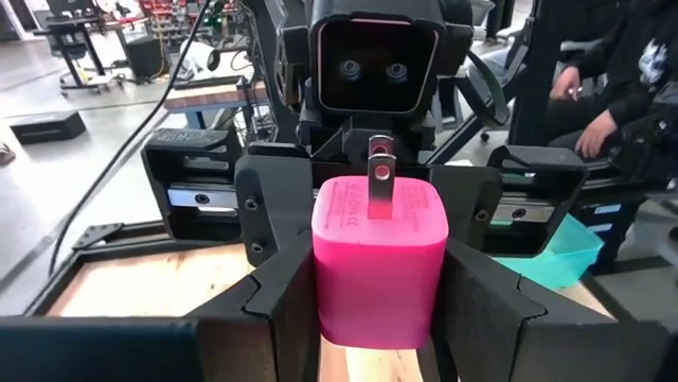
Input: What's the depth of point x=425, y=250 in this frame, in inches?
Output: 3.0
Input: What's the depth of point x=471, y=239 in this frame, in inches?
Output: 5.7
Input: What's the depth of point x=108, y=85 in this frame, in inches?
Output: 172.1
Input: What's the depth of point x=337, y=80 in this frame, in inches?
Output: 5.5
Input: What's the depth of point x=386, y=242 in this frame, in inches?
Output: 2.9
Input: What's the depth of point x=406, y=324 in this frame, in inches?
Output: 3.4
